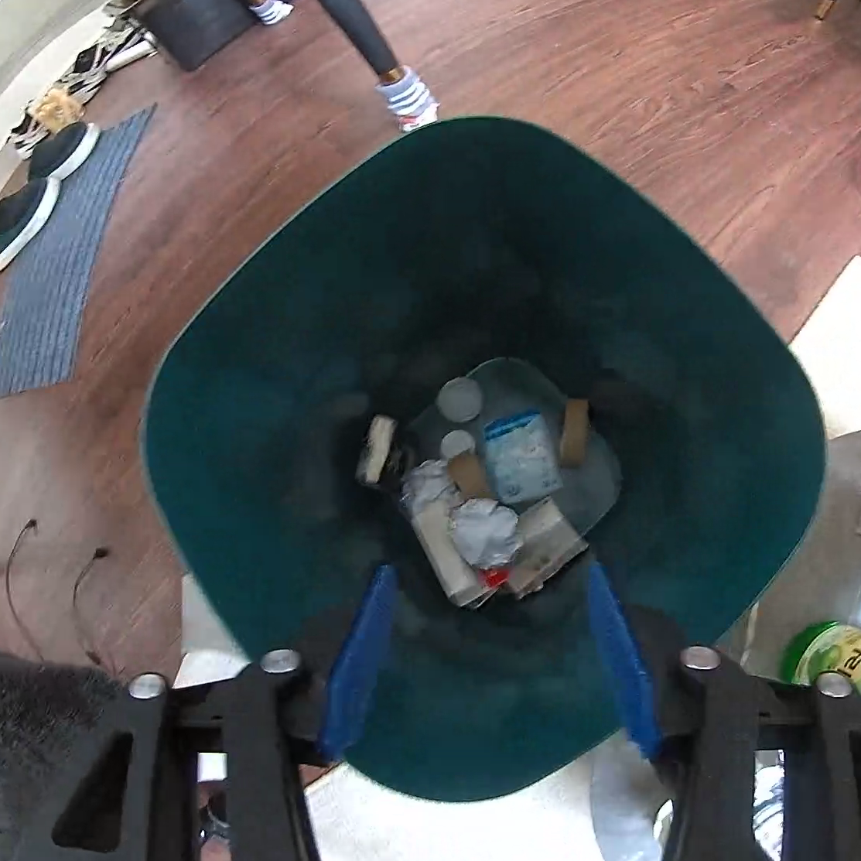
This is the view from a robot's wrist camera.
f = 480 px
Query: Where is the crumpled white paper ball at (485,534) relative to the dark green trash bin at (244,418) in the image, left or right?
1) left
2) right
Result: 2
Query: With respect to the dark green trash bin at (244,418), where is the crumpled white paper ball at (485,534) in depth from the camera: closer or farther?
1) farther
2) closer
Result: 1
Query: For grasp planning: is the width of the crumpled white paper ball at (485,534) less than 4 inches?
1) Yes
2) No
Result: 1
